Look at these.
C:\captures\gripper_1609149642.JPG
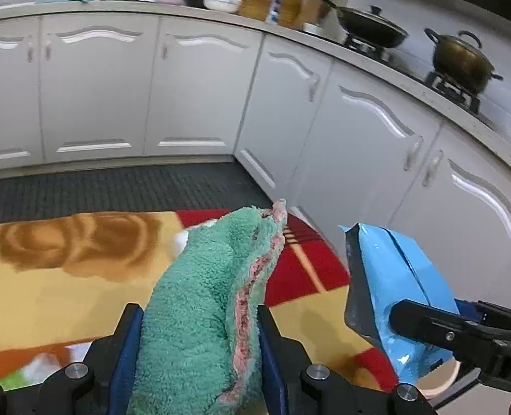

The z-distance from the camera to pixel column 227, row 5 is 46.6 inches.
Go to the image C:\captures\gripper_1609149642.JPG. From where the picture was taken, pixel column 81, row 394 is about 2.3 inches away.
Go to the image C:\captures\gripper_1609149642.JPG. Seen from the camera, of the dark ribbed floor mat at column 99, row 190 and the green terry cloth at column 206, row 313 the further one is the dark ribbed floor mat.
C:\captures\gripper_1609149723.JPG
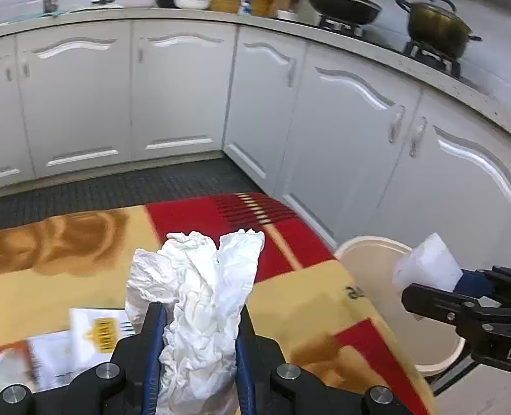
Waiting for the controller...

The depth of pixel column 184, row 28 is 43.9 inches.
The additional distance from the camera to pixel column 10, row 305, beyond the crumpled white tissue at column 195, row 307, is 3.8 inches.
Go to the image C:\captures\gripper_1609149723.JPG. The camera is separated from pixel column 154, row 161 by 55.9 inches.
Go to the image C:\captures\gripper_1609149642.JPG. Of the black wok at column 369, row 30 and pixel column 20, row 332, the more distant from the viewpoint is the black wok at column 369, row 30.
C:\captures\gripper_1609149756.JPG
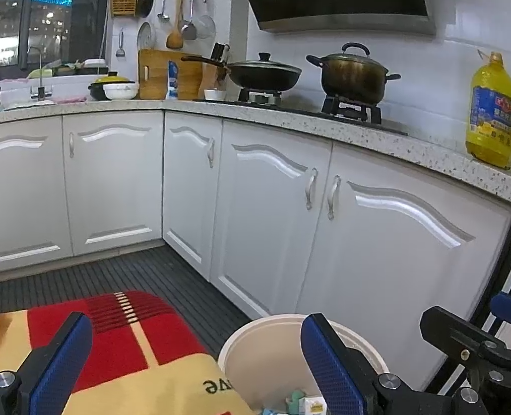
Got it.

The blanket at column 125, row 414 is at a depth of 8.5 inches.
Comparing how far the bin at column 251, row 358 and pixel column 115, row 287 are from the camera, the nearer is the bin at column 251, row 358.
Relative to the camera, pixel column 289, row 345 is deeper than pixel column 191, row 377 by 9.3 inches.
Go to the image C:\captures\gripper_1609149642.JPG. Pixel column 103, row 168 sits 50.4 inches from the camera.
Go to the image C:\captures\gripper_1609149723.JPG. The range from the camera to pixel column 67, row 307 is 8.9 inches.
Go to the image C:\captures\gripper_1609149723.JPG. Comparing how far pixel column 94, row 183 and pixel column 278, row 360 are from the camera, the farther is pixel column 94, row 183.
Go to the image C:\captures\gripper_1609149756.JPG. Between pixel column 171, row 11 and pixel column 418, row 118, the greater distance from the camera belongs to pixel column 171, row 11.
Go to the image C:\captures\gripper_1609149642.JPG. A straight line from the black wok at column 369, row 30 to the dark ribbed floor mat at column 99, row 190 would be 50.5 inches long.
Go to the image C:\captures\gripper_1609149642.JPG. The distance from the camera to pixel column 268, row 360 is 3.4 inches.
